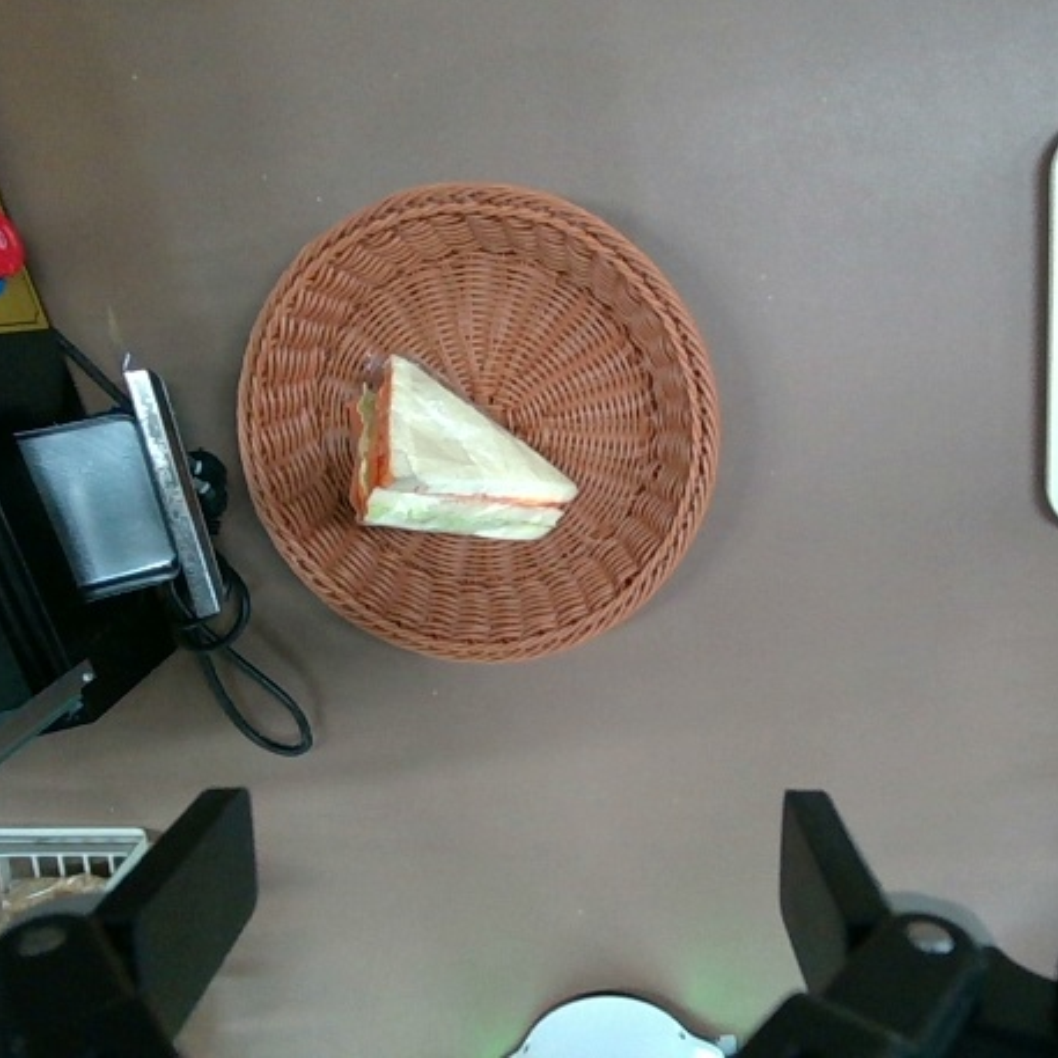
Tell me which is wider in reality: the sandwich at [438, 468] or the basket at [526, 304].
basket
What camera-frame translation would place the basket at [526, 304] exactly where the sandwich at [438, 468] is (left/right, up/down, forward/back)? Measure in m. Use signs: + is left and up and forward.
[+0.044, -0.106, -0.063]
